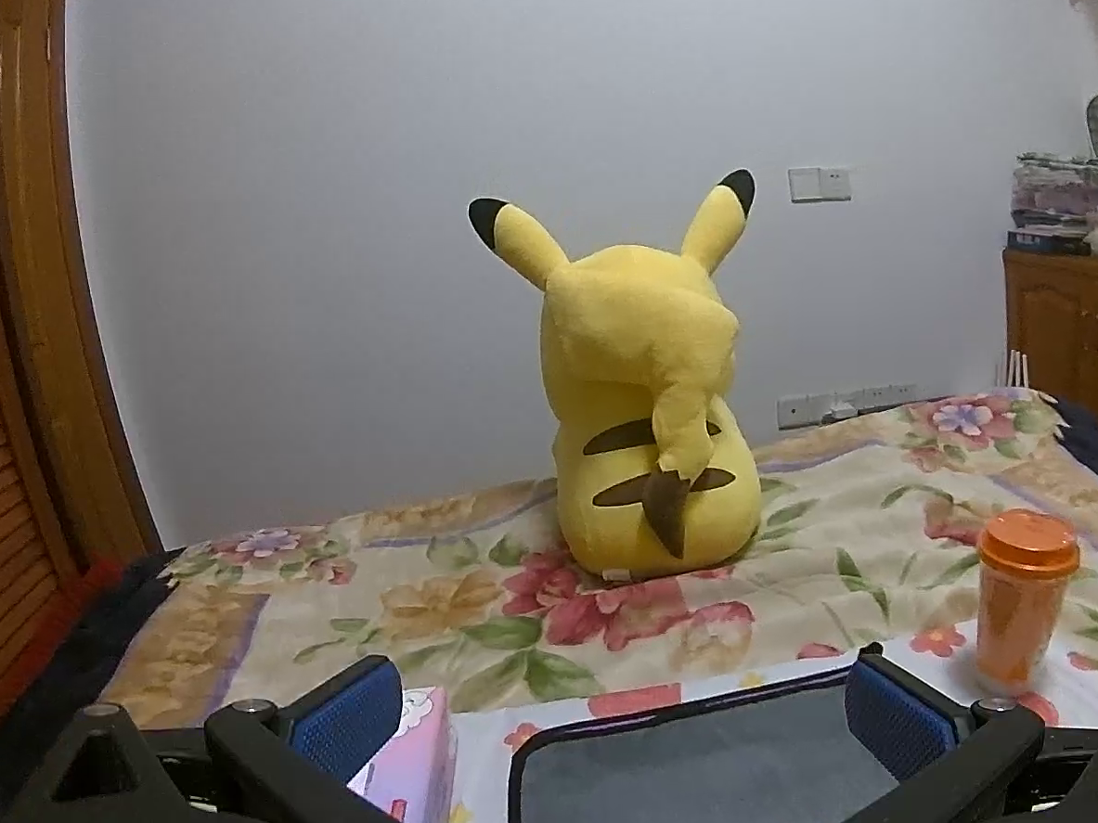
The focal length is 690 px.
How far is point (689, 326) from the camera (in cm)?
66.6
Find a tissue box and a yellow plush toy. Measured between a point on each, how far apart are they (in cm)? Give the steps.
Tissue box: at (407, 778), depth ≈ 40.2 cm
Yellow plush toy: at (655, 469), depth ≈ 70.0 cm
Difference in the image plane ≈ 27.0 cm
Depth difference = 70.0 − 40.2 = 29.8 cm
Total distance = √(difference in the image plane² + depth difference²) = √(27.0² + 29.8²) = 40.2 cm
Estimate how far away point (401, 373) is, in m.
1.633
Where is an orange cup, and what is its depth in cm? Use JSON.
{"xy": [1031, 553], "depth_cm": 42.4}
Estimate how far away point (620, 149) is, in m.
1.512
